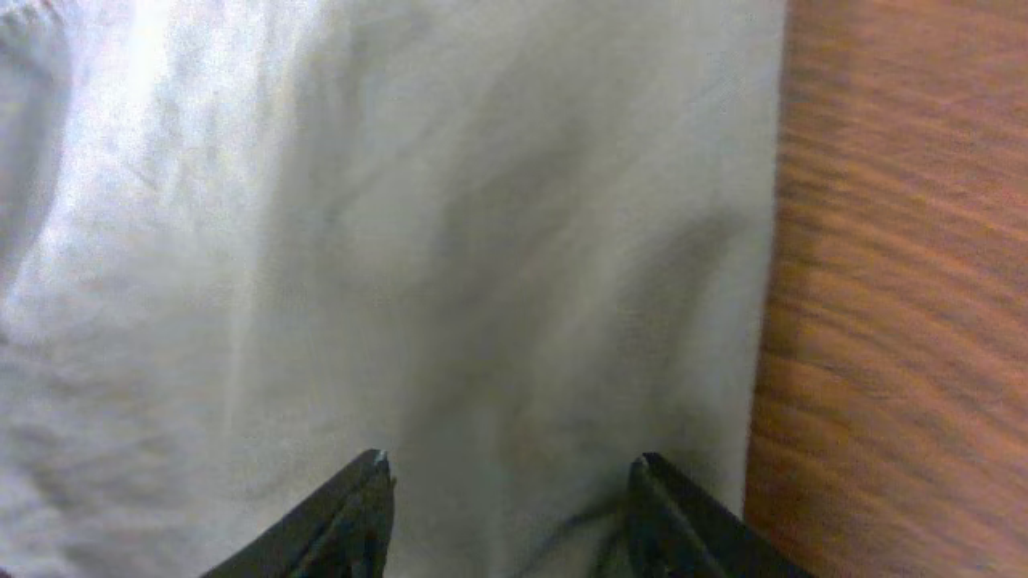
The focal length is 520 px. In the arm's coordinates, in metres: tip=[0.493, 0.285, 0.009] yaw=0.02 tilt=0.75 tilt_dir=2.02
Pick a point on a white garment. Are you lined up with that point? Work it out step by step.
White garment: pixel (387, 217)
Spot straight below the gripper: (530, 471)
Offset right in the image ≈ -0.036 m
Offset up in the image ≈ 0.059 m
Image right, in the arm's axes = (cos(yaw), sin(yaw)) = (cos(0.02), sin(0.02)) = (1.000, 0.020)
Image up, in the arm's axes = (-sin(yaw), cos(yaw)) = (-0.020, 1.000)
Move = offset right × image right + offset up × image up = -0.036 × (1.000, 0.020) + 0.059 × (-0.020, 1.000) = (-0.037, 0.058) m
New position = tip + move = (0.493, 0.285) + (-0.037, 0.058) = (0.456, 0.343) m
Length of the move = √((-0.037)² + 0.058²) = 0.069 m
Lined up (within 0.02 m)? 0.069 ≥ 0.02, so no
